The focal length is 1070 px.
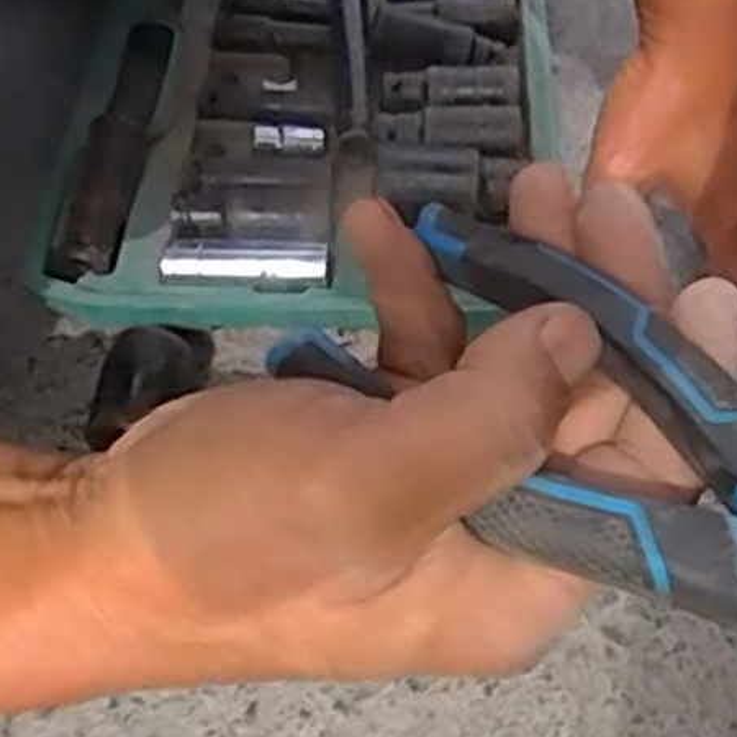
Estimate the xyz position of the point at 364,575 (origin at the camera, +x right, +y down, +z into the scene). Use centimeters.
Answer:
(-0.1, 3.6, 18.6)

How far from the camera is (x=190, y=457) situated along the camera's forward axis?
0.193 meters

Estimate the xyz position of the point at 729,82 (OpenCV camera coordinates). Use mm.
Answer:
(145, -115, 422)

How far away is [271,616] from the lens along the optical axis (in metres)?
0.192

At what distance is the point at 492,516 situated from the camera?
0.655 ft

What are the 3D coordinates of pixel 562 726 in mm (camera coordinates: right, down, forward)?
(75, 138, 413)

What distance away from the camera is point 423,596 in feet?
0.630

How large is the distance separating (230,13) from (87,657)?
49.7 centimetres

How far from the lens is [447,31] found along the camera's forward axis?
60.9 cm

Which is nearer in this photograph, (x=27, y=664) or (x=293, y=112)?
(x=27, y=664)

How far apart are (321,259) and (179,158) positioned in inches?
4.27

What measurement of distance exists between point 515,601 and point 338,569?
36mm

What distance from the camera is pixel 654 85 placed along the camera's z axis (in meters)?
0.418

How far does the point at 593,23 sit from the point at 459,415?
552mm

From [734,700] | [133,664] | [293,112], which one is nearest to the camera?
[133,664]

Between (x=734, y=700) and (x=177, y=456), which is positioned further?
(x=734, y=700)

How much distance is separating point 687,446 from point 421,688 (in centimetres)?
25.1

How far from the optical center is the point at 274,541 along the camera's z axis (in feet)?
0.602

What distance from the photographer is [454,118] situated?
0.562m

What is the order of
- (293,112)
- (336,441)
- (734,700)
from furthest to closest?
(293,112), (734,700), (336,441)

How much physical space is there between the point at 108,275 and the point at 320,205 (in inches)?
4.16

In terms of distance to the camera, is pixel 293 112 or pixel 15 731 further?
pixel 293 112

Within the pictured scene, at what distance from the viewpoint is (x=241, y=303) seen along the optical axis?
1.666 feet
